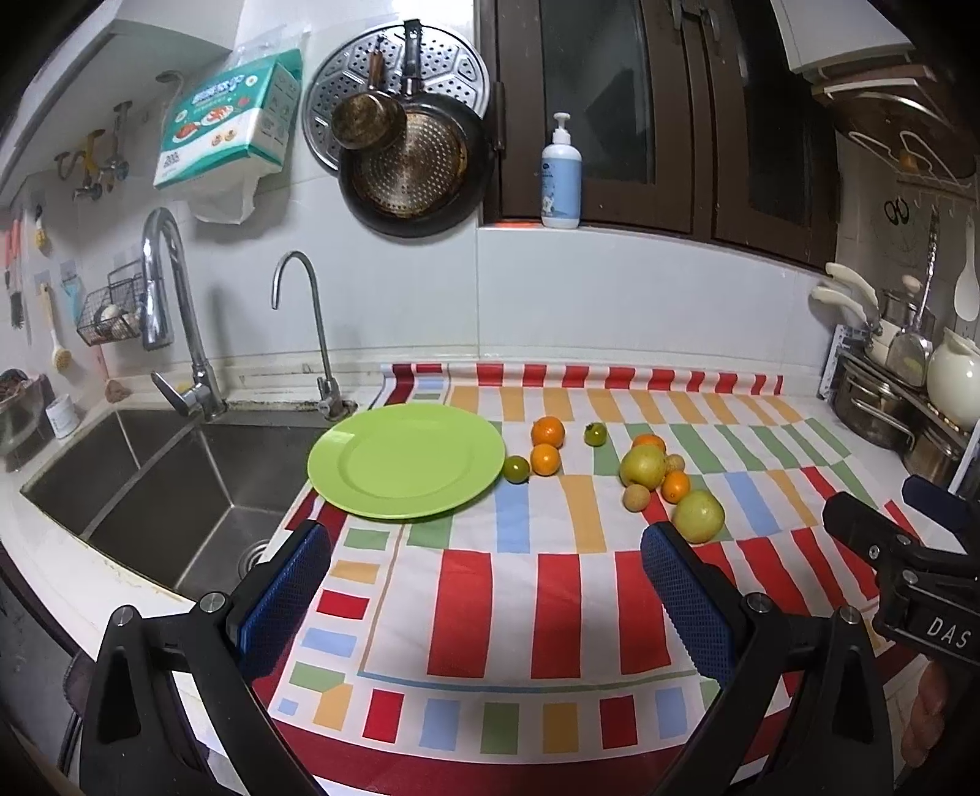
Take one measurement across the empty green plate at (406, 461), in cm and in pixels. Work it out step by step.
Real size ≈ 21.7 cm
Opposite edges: (308, 477), (504, 445)
Size in the image = √((504 − 308)² + (477 − 445)²) = 199 px
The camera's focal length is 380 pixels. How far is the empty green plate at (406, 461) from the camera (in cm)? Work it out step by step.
Depth = focal length × real size / size in the image = 380 × 21.7 / 199 = 41.4 cm
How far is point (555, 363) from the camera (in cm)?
57.8
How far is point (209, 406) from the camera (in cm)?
55.4
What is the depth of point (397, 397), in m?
0.571
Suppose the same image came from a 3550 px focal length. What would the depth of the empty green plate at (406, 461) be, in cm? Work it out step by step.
Depth = focal length × real size / size in the image = 3550 × 21.7 / 199 = 387.1 cm
